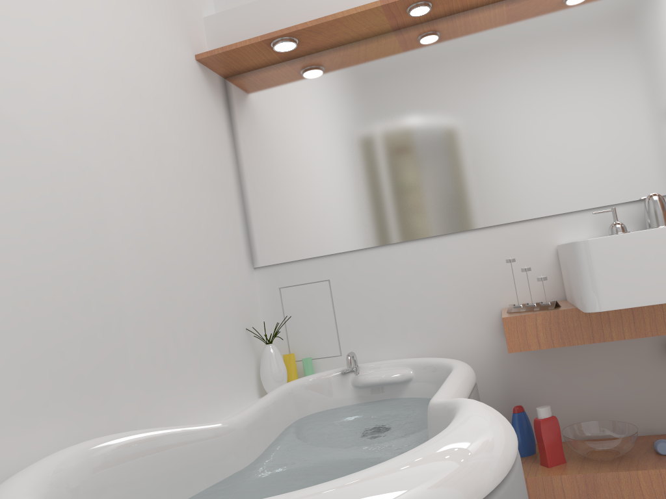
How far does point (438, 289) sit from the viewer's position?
93.7 inches

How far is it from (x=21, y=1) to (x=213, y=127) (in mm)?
1009

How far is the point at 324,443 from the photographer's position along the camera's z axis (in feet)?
5.87

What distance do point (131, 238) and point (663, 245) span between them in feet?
5.17

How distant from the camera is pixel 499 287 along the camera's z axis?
2313 mm

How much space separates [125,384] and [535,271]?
61.3 inches

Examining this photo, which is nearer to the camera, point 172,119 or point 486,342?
point 172,119

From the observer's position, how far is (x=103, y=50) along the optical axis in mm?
1802

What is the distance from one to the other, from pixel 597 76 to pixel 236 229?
1571mm

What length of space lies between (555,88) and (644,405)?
1257 millimetres

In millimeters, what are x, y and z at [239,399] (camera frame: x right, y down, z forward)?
(-366, 588, 2263)

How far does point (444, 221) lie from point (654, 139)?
2.72ft

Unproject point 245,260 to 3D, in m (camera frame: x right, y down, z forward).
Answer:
(-0.38, 0.05, 2.53)

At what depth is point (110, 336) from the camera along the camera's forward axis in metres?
1.61

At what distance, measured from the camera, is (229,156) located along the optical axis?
257 centimetres

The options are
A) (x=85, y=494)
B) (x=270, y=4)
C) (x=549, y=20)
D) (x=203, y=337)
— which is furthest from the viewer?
(x=270, y=4)

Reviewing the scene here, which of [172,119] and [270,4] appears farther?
[270,4]

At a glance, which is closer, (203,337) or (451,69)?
(203,337)

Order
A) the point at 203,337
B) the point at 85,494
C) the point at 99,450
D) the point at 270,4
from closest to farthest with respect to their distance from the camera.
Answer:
the point at 85,494, the point at 99,450, the point at 203,337, the point at 270,4

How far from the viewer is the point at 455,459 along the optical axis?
82cm

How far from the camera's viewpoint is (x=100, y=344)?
1560mm

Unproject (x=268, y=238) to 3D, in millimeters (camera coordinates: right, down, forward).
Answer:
(-290, -48, 2585)

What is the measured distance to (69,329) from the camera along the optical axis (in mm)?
1462
